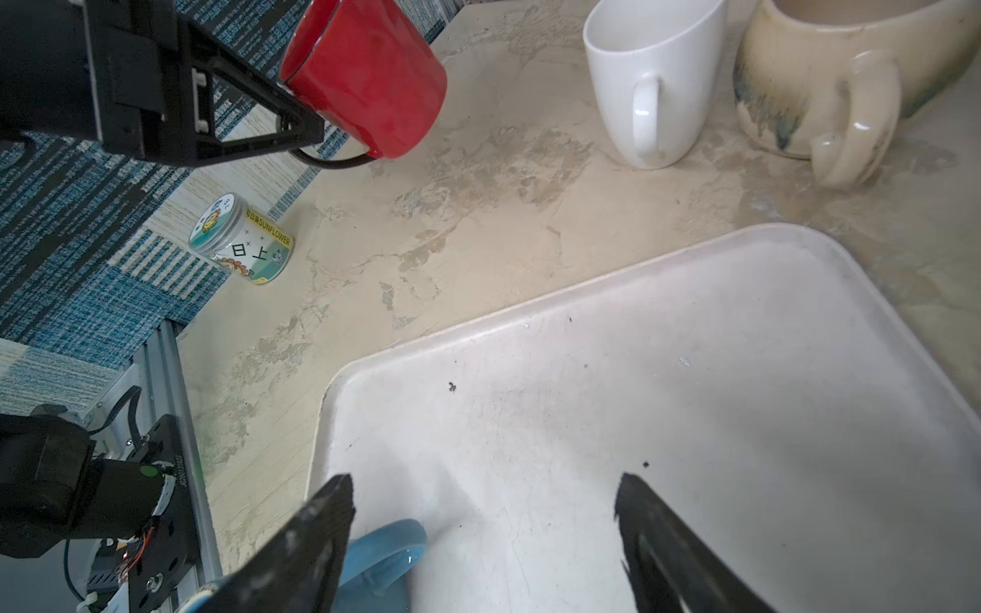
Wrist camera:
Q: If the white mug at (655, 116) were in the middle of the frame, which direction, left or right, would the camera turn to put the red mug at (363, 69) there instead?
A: left
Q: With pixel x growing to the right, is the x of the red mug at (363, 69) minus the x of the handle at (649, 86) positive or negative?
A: negative
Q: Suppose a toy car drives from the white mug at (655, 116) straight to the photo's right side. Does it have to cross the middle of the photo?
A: no
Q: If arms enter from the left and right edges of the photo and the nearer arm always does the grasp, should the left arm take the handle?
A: no
